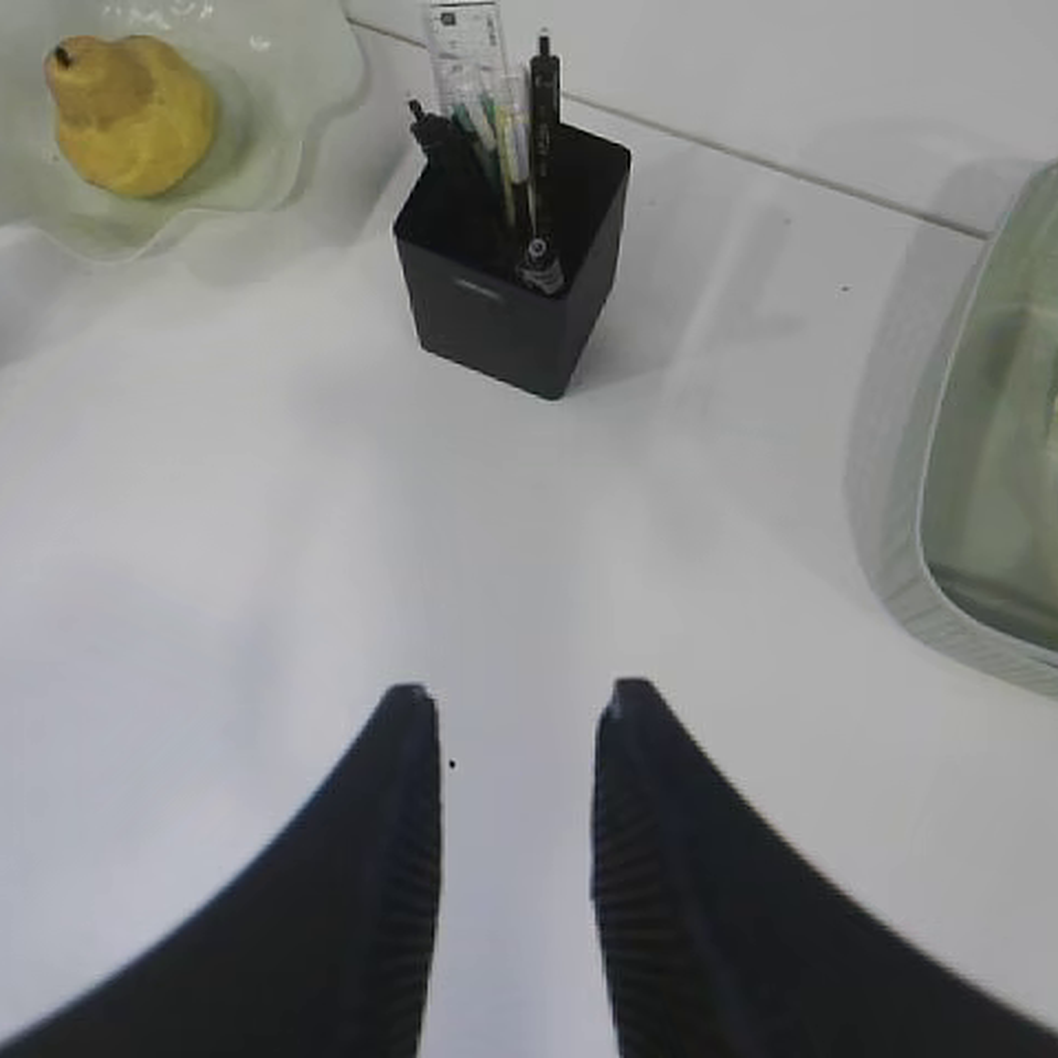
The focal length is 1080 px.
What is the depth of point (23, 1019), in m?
0.433
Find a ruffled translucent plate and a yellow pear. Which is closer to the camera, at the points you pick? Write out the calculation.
Ruffled translucent plate: at (281, 60), depth ~ 56.3 cm
Yellow pear: at (137, 111), depth ~ 49.7 cm
Compare the depths: 49.7 < 56.3
Closer to the camera: yellow pear
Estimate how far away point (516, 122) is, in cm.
43.1
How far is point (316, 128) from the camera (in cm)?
54.5
